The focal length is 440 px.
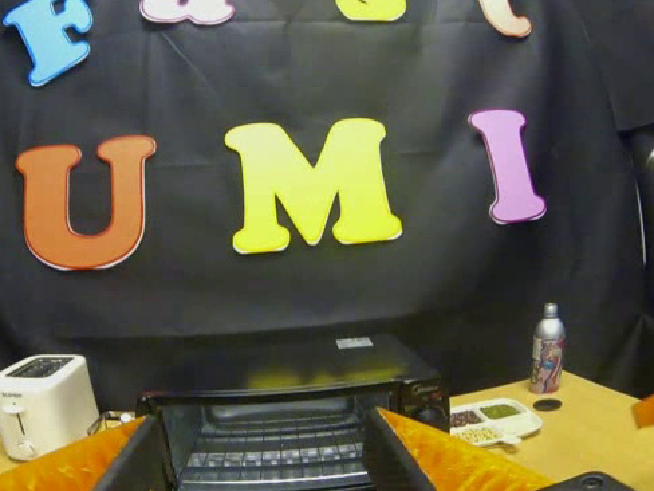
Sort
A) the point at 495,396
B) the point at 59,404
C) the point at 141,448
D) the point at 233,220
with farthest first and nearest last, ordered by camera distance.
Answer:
the point at 233,220 → the point at 495,396 → the point at 59,404 → the point at 141,448

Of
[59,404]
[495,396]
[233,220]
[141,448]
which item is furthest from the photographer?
[233,220]

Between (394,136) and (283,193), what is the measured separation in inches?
11.00

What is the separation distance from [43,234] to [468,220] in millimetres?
884

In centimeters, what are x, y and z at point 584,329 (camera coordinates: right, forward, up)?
(65.1, 91.4, -23.4)

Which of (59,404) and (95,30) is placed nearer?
(59,404)

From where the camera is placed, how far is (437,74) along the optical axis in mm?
900

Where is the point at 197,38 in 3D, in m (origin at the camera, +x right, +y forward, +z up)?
(-0.270, 0.814, 0.521)

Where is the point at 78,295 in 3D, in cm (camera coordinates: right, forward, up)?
(-49.1, 74.8, -11.8)

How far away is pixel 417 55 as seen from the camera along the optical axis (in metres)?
0.904

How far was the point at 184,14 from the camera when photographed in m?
0.816

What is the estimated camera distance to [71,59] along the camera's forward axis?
76.3 cm

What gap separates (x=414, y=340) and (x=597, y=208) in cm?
59.6

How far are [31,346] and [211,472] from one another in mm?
555

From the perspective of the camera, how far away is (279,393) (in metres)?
0.400

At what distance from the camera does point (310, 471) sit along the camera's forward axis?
0.462m

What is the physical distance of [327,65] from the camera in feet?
2.852

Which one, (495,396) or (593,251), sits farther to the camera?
(593,251)

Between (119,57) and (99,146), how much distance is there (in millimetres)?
247

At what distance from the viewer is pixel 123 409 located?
29.70 inches

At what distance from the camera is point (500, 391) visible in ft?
2.389

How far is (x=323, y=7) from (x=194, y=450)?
1039 mm

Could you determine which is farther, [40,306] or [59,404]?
[40,306]
